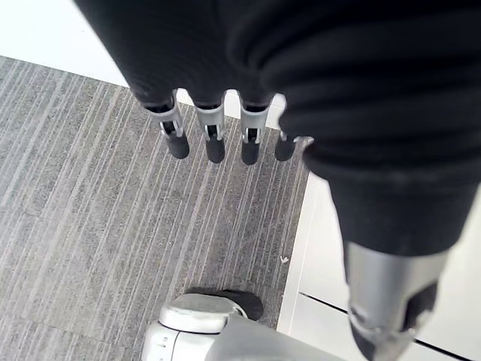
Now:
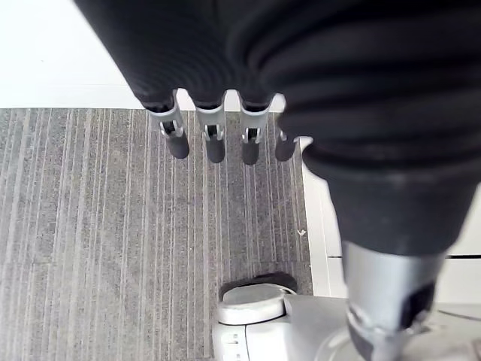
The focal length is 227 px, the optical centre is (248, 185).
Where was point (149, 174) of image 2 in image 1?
[154, 160]
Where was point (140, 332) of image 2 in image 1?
[97, 308]
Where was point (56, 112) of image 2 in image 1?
[89, 81]
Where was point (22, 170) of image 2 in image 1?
[42, 125]
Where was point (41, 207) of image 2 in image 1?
[48, 164]
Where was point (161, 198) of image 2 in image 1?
[158, 187]
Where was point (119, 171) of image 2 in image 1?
[127, 150]
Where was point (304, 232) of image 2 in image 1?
[287, 259]
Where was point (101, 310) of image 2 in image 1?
[68, 275]
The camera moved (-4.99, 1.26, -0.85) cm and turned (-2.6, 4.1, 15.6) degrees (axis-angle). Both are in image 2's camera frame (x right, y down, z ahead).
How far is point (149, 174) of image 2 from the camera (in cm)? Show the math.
Match in image 1: (154, 160)
Lens distortion: small
With the camera's turn undone = (154, 160) rotated by (2.6, -4.1, -15.6) degrees = (129, 178)
Parallax in x = 129 - 149 = -20 px
Pixels from centre = 129 - 248 = -119 px
Depth = (focal length * move right - pixels from centre * move ahead) / parallax = (227 * (-4.99) - (-119) * (-0.85)) / (-20) = (-1132.73 - 101.15) / (-20) = -1233.88 / (-20) = 61.7 cm
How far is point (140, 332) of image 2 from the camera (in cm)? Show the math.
Match in image 1: (97, 308)
Lens distortion: small
With the camera's turn undone = (97, 308) rotated by (2.6, -4.1, -15.6) degrees = (116, 339)
Parallax in x = 116 - 140 = -24 px
Pixels from centre = 116 - 248 = -132 px
Depth = (focal length * move right - pixels from centre * move ahead) / parallax = (227 * (-4.99) - (-132) * (-0.85)) / (-24) = (-1132.73 - 112.2) / (-24) = -1244.93 / (-24) = 51.9 cm
